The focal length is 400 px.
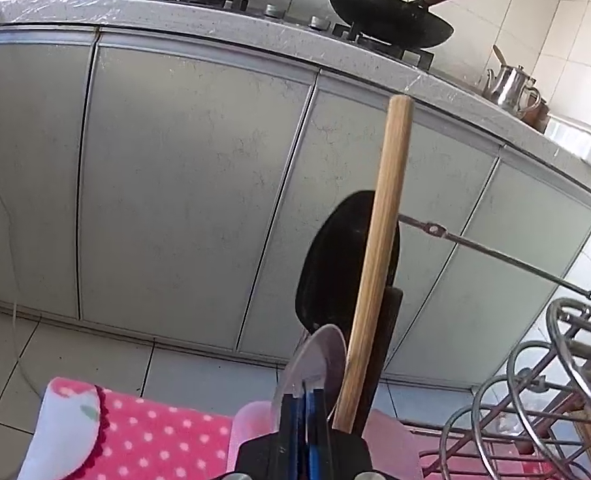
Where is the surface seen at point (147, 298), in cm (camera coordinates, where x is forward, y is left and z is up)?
(84.4, 32.9, -12.2)

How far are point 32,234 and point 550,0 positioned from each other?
1.69 metres

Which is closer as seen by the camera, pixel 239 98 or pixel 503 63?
pixel 239 98

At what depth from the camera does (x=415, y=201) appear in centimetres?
77.4

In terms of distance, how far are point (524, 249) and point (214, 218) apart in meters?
0.70

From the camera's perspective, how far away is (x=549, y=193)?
772 mm

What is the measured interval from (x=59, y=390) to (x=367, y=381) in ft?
0.88

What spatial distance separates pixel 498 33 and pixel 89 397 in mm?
1432

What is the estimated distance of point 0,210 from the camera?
2.286 ft

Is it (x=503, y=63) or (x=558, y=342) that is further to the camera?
(x=503, y=63)

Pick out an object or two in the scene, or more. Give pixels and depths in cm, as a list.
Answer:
- metal spoon (317, 360): 11.2 cm
- black spatula (340, 269): 11.4 cm
- counter (118, 17): 55.3 cm
- pink holder (392, 445): 13.4 cm
- pink polka-dot towel (144, 458): 24.5 cm
- wooden handle (376, 262): 10.7 cm

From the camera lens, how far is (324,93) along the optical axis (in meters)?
0.66

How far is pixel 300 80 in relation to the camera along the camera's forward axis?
0.65 metres

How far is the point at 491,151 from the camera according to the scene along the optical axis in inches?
28.50

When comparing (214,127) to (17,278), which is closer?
(214,127)

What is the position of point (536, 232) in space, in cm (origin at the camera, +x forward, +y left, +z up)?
(82.2, -56.1, 3.5)

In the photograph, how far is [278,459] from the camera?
0.08m

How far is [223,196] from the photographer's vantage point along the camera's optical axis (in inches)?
29.27
